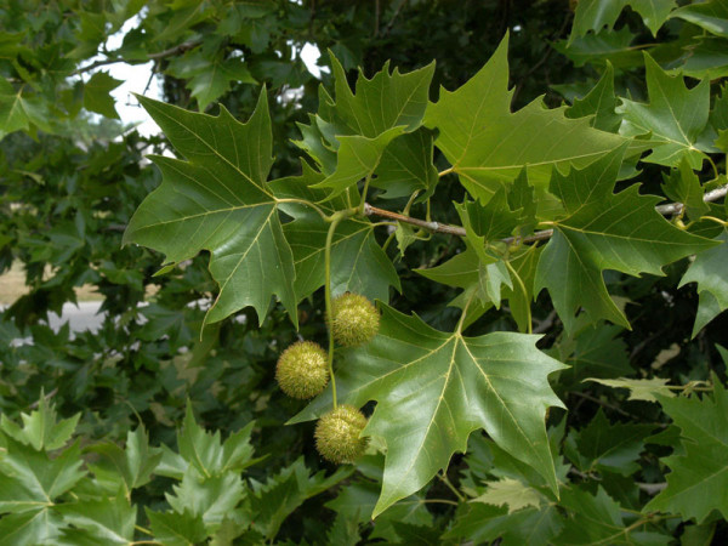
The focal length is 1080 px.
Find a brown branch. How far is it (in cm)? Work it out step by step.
Pixel: (513, 240)
Opposite edges: (368, 215), (724, 193)
Span in pixels = sqrt((724 - 368)^2 + (215 - 193)^2) = 357 px
Actual span ≈ 19.9 cm
Depth = focal length * actual span / span in pixels = 1080 * 19.9 / 357 = 60.2 cm
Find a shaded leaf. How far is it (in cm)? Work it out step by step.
Pixel: (606, 242)
Opposite edges: (559, 317), (637, 188)
Span in pixels = sqrt((637 - 559)^2 + (317 - 188)^2) = 151 px
Actual span ≈ 7.5 cm
Depth = focal length * actual span / span in pixels = 1080 * 7.5 / 151 = 53.6 cm
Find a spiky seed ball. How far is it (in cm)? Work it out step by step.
Pixel: (341, 434)
Opposite edges: (334, 461), (348, 405)
Span in pixels = sqrt((348 - 334)^2 + (461 - 405)^2) = 58 px
Actual span ≈ 2.8 cm
Depth = focal length * actual span / span in pixels = 1080 * 2.8 / 58 = 52.1 cm
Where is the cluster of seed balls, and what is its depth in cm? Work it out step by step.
Pixel: (316, 376)
Opposite edges: (325, 458), (339, 296)
Span in pixels = sqrt((339 - 325)^2 + (458 - 296)^2) = 163 px
Actual span ≈ 8.1 cm
Depth = focal length * actual span / span in pixels = 1080 * 8.1 / 163 = 53.7 cm
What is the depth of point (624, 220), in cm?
53.6
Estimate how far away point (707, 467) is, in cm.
61.5
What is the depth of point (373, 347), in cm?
54.8
